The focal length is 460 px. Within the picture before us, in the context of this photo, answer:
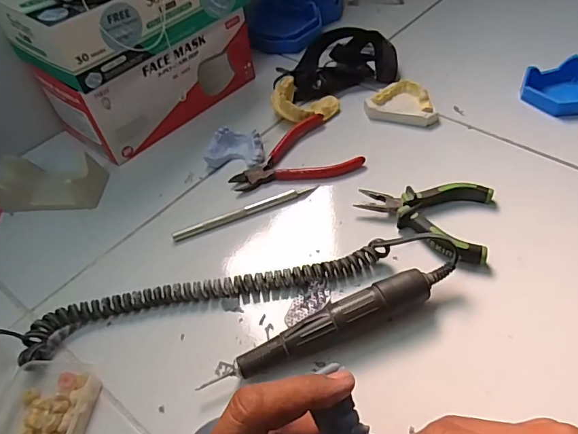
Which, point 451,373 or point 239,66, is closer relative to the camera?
point 451,373

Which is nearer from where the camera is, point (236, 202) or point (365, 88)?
point (236, 202)

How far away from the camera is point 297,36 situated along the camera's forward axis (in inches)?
22.58

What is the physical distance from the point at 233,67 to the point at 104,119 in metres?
0.156

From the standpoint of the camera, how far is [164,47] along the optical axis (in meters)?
0.443

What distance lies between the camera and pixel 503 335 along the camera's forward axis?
12.39 inches

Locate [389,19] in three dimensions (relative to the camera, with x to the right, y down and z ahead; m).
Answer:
(0.138, -0.270, 0.624)

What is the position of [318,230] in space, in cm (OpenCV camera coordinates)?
(2.6, 1.2, 39.3)

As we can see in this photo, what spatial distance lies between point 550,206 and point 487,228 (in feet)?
0.205

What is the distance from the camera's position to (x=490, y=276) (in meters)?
0.345

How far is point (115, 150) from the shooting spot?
0.466 meters

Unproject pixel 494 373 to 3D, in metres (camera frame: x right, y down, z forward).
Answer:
(0.140, 0.107, 0.298)

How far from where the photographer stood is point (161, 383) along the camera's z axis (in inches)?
12.63

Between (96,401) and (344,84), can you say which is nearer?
(96,401)

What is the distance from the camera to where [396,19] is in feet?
2.051

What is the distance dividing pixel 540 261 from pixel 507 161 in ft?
0.360

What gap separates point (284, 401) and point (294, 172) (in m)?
0.274

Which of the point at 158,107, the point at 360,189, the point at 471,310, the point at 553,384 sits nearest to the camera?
the point at 553,384

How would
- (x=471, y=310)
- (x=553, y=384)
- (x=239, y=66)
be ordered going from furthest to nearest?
(x=239, y=66) → (x=471, y=310) → (x=553, y=384)

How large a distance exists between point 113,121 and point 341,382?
0.351 metres

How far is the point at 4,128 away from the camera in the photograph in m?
0.784

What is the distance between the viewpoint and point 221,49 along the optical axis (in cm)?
50.0

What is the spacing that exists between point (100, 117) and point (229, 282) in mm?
207
